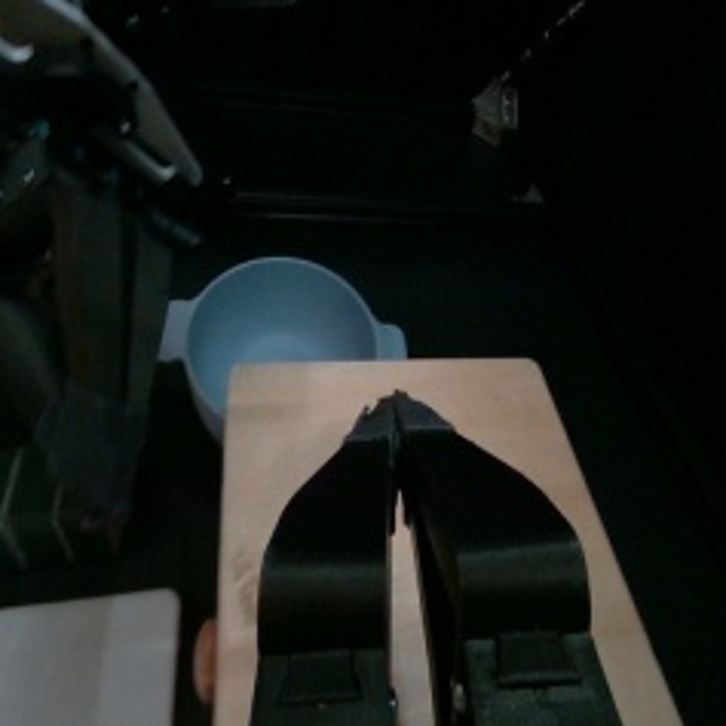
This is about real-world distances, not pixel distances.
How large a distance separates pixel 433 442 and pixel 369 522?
29 mm

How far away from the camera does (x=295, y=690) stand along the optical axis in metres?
0.07

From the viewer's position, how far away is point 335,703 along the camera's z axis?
0.223 feet

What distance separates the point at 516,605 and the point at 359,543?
0.081ft

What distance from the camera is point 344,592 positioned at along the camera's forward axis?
0.07 meters

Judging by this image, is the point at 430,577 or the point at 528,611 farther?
the point at 430,577

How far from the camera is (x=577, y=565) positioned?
7.2 centimetres

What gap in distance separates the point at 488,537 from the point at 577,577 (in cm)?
1.4

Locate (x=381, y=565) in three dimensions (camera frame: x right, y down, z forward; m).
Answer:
(0.003, 0.023, 0.073)

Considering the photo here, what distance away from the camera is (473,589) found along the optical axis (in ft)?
0.23

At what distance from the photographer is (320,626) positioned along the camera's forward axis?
0.236ft

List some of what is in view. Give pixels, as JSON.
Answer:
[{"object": "pale blue bowl", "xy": [286, 326]}]

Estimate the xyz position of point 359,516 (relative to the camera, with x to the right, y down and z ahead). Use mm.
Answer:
(0, 20, 84)

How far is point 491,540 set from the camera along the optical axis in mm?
75

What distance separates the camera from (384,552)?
0.247 feet

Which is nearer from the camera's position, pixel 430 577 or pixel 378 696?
pixel 378 696

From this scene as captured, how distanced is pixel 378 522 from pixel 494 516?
20mm
